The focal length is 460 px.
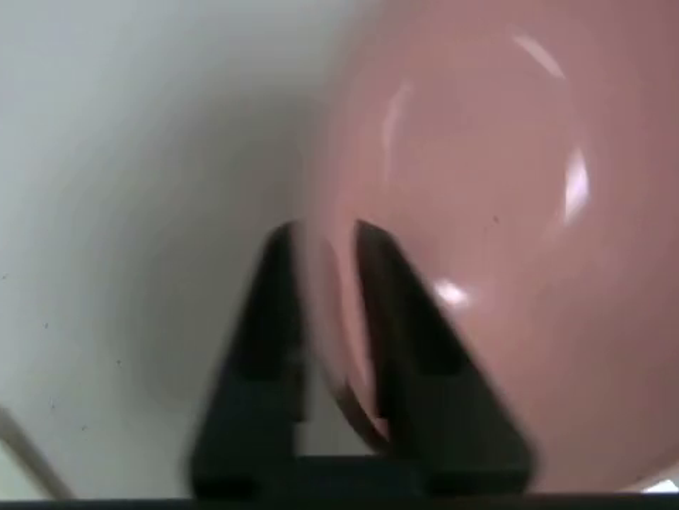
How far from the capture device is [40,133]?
15.0 centimetres

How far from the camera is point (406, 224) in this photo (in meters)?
0.14

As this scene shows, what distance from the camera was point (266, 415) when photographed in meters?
0.07

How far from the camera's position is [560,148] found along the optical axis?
151 mm

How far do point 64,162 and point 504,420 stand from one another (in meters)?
0.15

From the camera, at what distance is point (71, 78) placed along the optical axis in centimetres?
15.6

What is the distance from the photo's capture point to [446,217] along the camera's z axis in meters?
0.15

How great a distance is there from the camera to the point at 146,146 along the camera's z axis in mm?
160

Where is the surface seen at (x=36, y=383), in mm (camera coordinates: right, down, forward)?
(-97, 41, 138)

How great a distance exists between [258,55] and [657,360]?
0.568 ft

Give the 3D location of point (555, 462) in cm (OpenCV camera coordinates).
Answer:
(6.6, 6.4, 14.6)

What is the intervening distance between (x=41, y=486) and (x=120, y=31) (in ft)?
0.51

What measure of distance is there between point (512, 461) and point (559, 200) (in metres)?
0.11

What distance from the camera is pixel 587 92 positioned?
144mm

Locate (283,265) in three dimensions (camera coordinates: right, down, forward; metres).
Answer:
(-0.012, 0.002, 0.094)

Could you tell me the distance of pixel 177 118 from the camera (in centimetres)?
16.5

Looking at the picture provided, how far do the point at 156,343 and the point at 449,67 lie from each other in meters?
0.13

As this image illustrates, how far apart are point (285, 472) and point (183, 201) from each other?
0.12 meters
